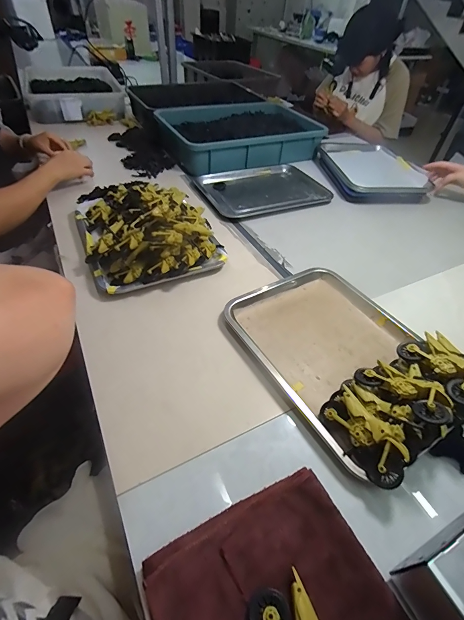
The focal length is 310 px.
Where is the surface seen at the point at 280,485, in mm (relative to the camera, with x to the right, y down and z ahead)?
(56, 202, 364)

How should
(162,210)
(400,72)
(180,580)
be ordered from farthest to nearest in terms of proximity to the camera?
(400,72)
(162,210)
(180,580)

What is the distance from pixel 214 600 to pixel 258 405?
0.699 feet

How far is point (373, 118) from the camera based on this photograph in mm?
1433

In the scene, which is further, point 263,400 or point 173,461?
point 263,400

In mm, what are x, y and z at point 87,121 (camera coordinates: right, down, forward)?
(-588, -764, 1279)

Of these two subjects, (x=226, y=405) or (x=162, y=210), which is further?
(x=162, y=210)

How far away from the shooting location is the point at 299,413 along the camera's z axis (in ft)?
1.444

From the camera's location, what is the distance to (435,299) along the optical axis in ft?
2.001

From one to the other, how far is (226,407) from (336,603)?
0.748 ft

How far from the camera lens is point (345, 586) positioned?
304mm

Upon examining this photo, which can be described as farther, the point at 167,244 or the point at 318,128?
the point at 318,128

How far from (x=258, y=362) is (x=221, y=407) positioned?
0.314ft

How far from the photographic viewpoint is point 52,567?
16.97 inches

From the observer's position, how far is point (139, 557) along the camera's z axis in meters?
0.317

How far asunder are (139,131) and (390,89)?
1.071m

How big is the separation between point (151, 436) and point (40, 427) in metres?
0.811

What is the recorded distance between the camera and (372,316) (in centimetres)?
57.9

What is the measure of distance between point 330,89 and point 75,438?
1.728 m

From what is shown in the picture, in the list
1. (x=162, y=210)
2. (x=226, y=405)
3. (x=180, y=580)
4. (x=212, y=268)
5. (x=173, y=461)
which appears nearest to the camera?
(x=180, y=580)

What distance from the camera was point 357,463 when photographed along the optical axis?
38.6cm

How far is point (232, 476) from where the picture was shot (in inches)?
14.89

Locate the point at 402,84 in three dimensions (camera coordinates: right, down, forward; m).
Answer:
(0.720, -0.950, 1.326)
